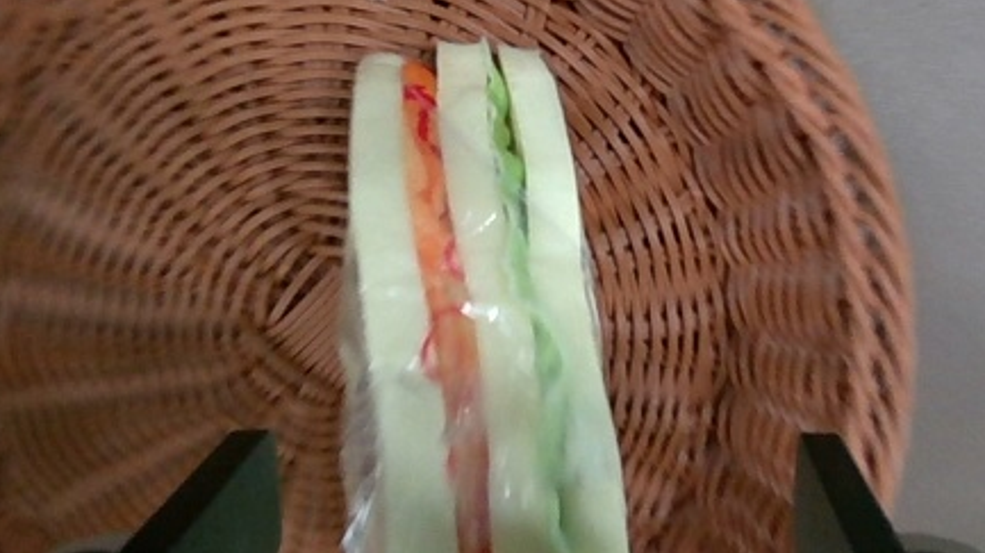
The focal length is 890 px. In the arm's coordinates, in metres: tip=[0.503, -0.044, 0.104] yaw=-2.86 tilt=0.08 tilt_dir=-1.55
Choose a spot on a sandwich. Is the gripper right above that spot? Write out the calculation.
Sandwich: pixel (485, 406)
Going straight down, the gripper lands at: (549, 400)
Gap right in the picture ≈ -0.014 m
Gap up in the picture ≈ 0.000 m
Picture right, in the arm's axes = (cos(yaw), sin(yaw)) = (cos(-2.86), sin(-2.86)) = (-0.961, -0.278)
Picture up, in the arm's axes = (-sin(yaw), cos(yaw)) = (0.278, -0.961)
Move = gap right * picture right + gap up * picture up = -0.014 * (-0.961, -0.278) + 0.000 * (0.278, -0.961) = (0.013, 0.004) m
Goal = tip + move = (0.503, -0.044) + (0.013, 0.004) = (0.516, -0.040) m
Distance to move = sqrt(0.013^2 + 0.004^2) = 0.014 m
Lined up (within 0.02 m)? 0.014 < 0.02, so yes
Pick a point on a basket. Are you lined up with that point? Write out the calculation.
Basket: pixel (149, 178)
Going straight down, the gripper lands at: (549, 400)
Gap right in the picture ≈ -0.115 m
Gap up in the picture ≈ 0.043 m
Picture right, in the arm's axes = (cos(yaw), sin(yaw)) = (cos(-2.86), sin(-2.86)) = (-0.961, -0.278)
Picture up, in the arm's axes = (-sin(yaw), cos(yaw)) = (0.278, -0.961)
Move = gap right * picture right + gap up * picture up = -0.115 * (-0.961, -0.278) + 0.043 * (0.278, -0.961) = (0.122, -0.009) m
Goal = tip + move = (0.503, -0.044) + (0.122, -0.009) = (0.625, -0.053) m
Distance to move = sqrt(0.122^2 + (-0.009)^2) = 0.122 m
Lined up (within 0.02 m)? 0.122 >= 0.02, so no
